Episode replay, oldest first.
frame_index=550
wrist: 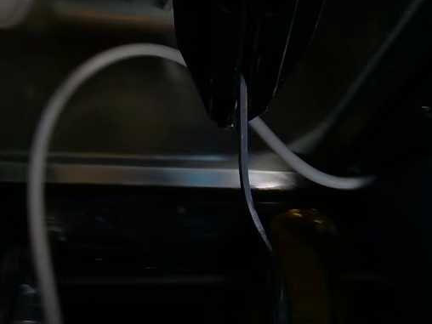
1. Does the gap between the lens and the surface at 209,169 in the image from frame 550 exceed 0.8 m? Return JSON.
{"result": false}
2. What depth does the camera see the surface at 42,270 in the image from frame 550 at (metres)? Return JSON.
{"result_m": 0.251}
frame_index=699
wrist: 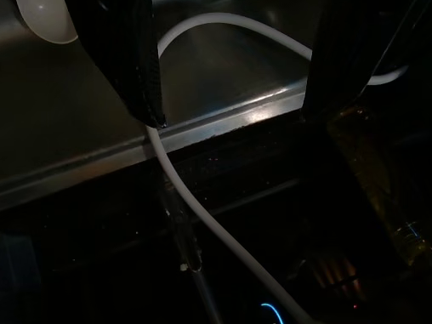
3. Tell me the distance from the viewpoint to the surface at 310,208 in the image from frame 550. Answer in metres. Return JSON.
{"result_m": 0.359}
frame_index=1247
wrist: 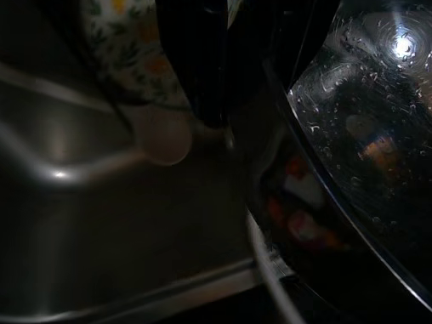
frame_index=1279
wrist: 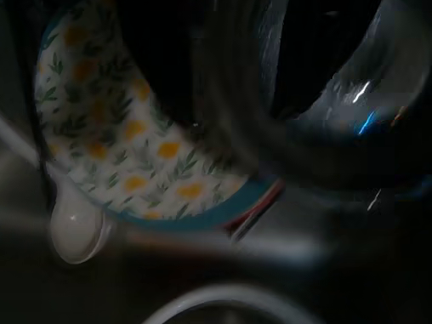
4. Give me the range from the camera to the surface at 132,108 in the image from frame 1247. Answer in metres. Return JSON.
{"result_m": 0.357}
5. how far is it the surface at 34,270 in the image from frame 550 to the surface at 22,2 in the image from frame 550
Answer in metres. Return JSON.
{"result_m": 0.261}
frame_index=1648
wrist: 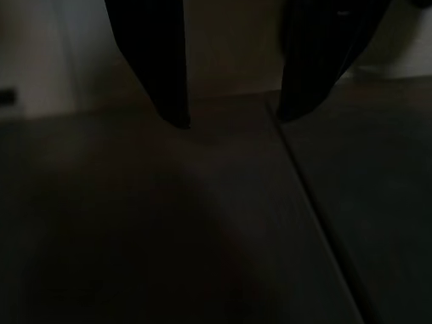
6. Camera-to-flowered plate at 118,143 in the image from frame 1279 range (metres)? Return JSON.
{"result_m": 0.268}
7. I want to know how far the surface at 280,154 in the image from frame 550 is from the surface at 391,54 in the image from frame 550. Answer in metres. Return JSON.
{"result_m": 0.116}
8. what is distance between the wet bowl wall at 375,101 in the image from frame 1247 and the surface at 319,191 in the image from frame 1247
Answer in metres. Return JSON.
{"result_m": 0.118}
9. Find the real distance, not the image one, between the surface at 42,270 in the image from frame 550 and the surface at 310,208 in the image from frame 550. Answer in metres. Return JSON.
{"result_m": 0.259}
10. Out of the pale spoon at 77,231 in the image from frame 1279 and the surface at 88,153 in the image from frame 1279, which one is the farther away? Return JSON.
{"result": "pale spoon at 77,231 in the image from frame 1279"}
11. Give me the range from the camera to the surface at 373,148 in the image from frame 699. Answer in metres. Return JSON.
{"result_m": 0.455}
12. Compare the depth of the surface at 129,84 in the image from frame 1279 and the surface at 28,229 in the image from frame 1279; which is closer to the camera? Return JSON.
{"result": "surface at 129,84 in the image from frame 1279"}
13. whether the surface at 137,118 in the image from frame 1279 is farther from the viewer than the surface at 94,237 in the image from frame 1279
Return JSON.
{"result": false}
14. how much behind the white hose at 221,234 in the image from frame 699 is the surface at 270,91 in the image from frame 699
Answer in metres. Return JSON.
{"result_m": 0.060}
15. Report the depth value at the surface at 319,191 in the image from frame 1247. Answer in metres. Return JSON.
{"result_m": 0.056}
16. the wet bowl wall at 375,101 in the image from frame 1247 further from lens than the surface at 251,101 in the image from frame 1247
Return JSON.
{"result": true}
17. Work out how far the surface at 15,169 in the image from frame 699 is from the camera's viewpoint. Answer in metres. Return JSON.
{"result_m": 0.334}
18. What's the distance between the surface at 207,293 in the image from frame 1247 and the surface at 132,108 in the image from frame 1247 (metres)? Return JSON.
{"result_m": 0.202}
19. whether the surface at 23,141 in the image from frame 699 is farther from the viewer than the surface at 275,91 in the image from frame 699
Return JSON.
{"result": false}
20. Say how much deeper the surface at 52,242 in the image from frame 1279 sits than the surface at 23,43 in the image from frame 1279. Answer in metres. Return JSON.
{"result_m": 0.057}
